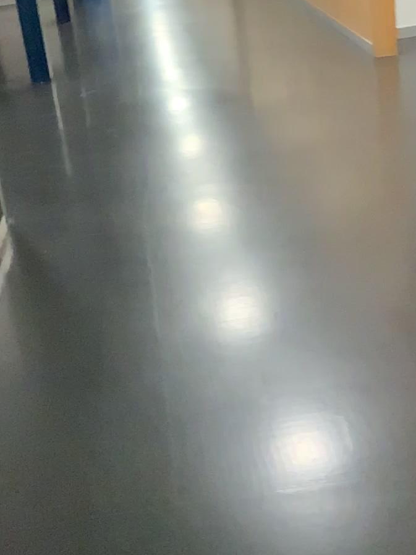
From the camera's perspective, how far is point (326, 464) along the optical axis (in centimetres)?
242

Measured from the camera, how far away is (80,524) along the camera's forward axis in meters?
2.33

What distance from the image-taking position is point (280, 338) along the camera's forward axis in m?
3.04

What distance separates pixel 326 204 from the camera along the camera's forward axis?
4.03 metres

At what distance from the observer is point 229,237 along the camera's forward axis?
3.85 meters

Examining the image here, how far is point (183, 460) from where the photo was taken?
8.28 feet

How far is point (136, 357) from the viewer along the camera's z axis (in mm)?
3043

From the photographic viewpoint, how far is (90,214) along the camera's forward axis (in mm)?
4274

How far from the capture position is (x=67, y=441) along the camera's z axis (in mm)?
2664
